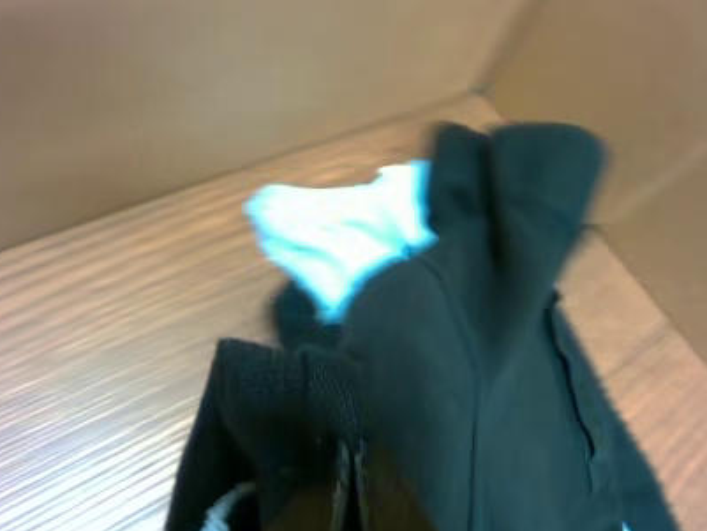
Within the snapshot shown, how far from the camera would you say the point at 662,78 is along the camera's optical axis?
358 mm

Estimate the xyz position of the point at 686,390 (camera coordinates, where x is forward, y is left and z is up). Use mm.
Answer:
(410, -239, -90)

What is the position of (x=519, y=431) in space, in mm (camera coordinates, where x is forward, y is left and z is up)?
(334, -96, -96)

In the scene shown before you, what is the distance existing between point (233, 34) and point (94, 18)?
7.3 cm

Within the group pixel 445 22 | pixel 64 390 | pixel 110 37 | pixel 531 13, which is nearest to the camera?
pixel 110 37

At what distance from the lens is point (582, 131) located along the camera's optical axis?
388 mm

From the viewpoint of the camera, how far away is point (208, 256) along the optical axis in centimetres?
35.7

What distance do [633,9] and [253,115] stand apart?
0.809 ft

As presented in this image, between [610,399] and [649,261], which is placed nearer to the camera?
[610,399]

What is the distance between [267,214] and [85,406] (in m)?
0.15

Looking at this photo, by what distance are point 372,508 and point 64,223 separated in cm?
32.4

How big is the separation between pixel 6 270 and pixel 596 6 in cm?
40.1

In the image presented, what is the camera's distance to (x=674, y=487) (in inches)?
14.58

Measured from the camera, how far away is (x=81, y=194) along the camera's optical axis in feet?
1.06

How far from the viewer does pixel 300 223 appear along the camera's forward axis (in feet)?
1.20

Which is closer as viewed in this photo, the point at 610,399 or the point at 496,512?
the point at 496,512

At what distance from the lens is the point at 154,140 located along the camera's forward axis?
1.045 feet

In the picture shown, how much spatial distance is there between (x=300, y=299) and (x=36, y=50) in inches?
7.45

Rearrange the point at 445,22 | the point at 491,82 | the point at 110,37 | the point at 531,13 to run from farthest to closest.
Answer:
the point at 491,82 > the point at 531,13 > the point at 445,22 > the point at 110,37

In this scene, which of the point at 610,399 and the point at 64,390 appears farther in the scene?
the point at 610,399

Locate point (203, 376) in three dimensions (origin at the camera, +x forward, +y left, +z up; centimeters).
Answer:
(32.2, 8.4, -6.2)

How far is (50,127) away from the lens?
266mm

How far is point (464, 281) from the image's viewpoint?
351 mm
